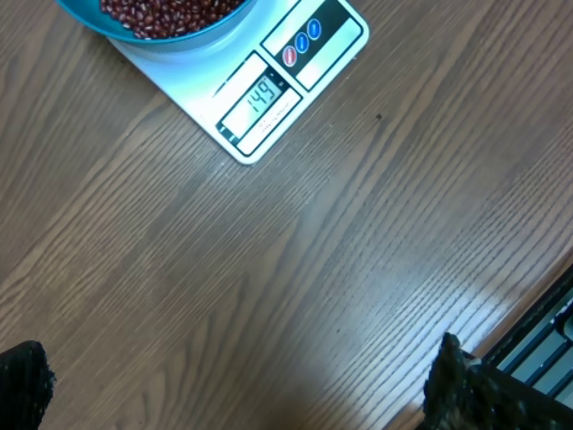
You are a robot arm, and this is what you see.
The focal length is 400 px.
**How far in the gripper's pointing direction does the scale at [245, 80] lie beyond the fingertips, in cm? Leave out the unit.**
27.4

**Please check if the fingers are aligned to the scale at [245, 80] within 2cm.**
No.

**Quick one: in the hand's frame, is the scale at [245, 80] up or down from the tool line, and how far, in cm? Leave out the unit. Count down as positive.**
-3.3

